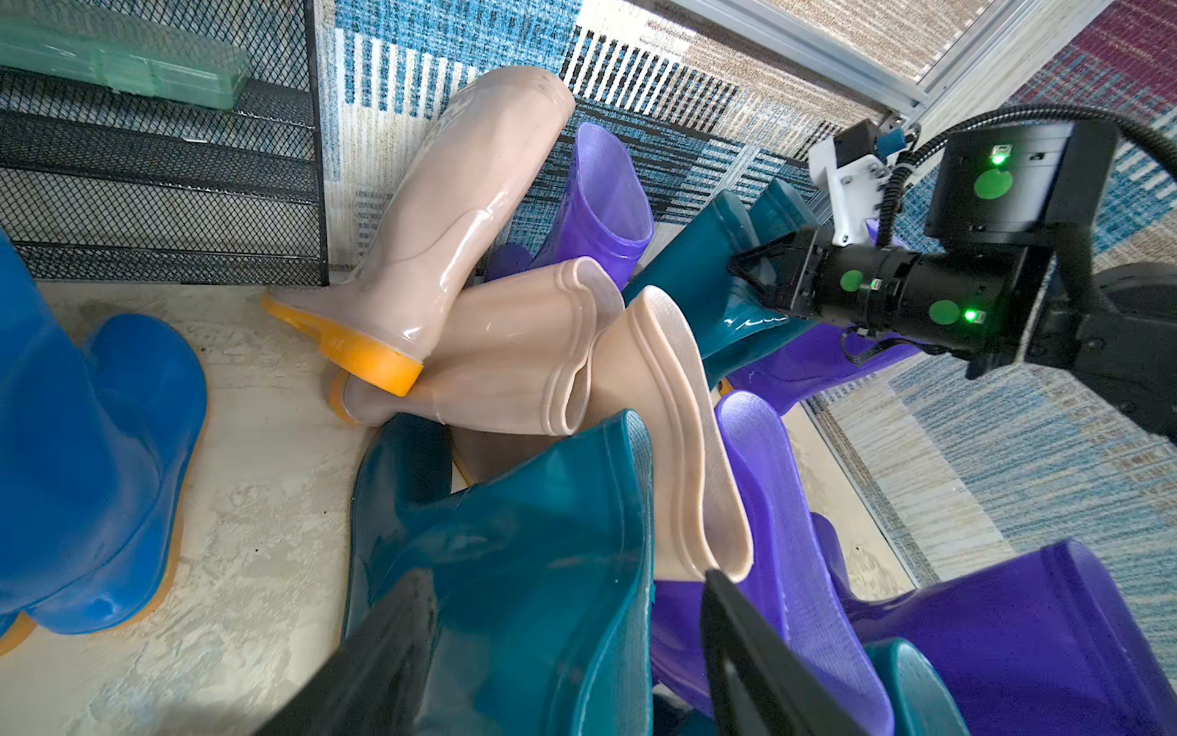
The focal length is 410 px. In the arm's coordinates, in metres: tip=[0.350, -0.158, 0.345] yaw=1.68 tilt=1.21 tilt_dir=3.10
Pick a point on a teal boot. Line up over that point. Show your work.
Teal boot: at (509, 509)
Spot straight below the gripper: (416, 693)
Gap right in the picture: about 0.022 m
Gap up in the picture: about 0.079 m
Picture right, in the arm's axes = (cos(yaw), sin(yaw)) = (cos(1.68), sin(1.68)) = (-0.109, 0.994)
Picture up, in the arm's axes = (-sin(yaw), cos(yaw)) = (-0.994, -0.109)
Move = gap right * picture right + gap up * picture up = 0.022 * (-0.109, 0.994) + 0.079 * (-0.994, -0.109) = (-0.081, 0.013) m
Goal = tip + move = (0.350, -0.158) + (-0.081, 0.013) = (0.269, -0.145) m
Length of the move = sqrt((-0.081)^2 + 0.013^2) = 0.082 m
Lined up already (within 0.02 m)? 0.082 >= 0.02, so no
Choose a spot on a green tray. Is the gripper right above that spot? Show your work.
Green tray: at (121, 57)
Spot straight below the gripper: (416, 693)
Gap right in the picture: about -0.222 m
Gap up in the picture: about 0.216 m
Picture right, in the arm's axes = (cos(yaw), sin(yaw)) = (cos(1.68), sin(1.68)) = (-0.109, 0.994)
Picture up, in the arm's axes = (-sin(yaw), cos(yaw)) = (-0.994, -0.109)
Move = gap right * picture right + gap up * picture up = -0.222 * (-0.109, 0.994) + 0.216 * (-0.994, -0.109) = (-0.191, -0.244) m
Goal = tip + move = (0.350, -0.158) + (-0.191, -0.244) = (0.159, -0.402) m
Length of the move = sqrt((-0.191)^2 + (-0.244)^2) = 0.310 m
Lined up (within 0.02 m)? 0.310 >= 0.02, so no
